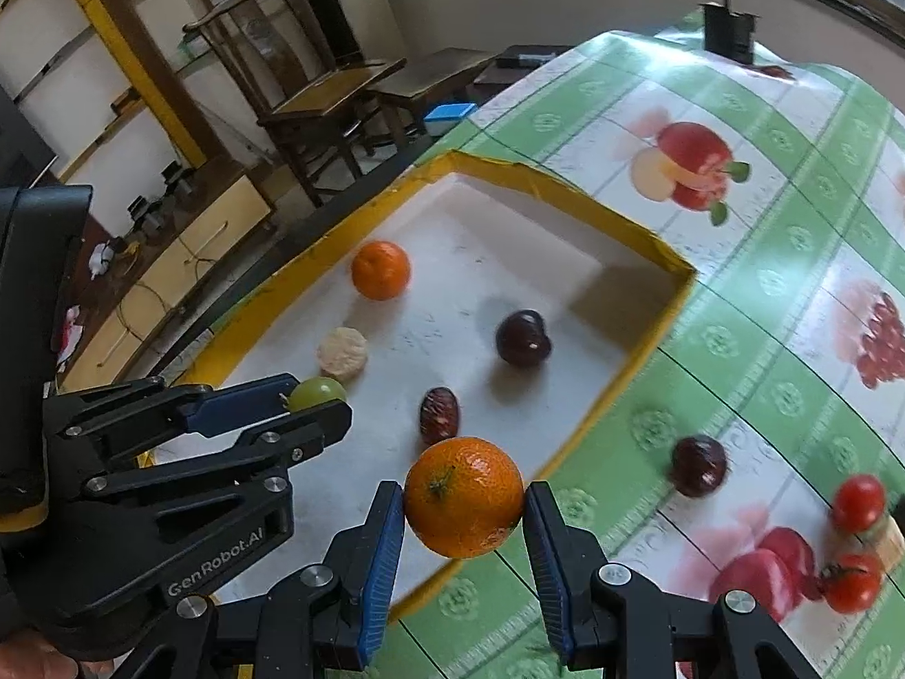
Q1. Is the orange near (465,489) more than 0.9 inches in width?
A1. yes

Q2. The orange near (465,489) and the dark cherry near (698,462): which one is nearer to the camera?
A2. The orange, I think.

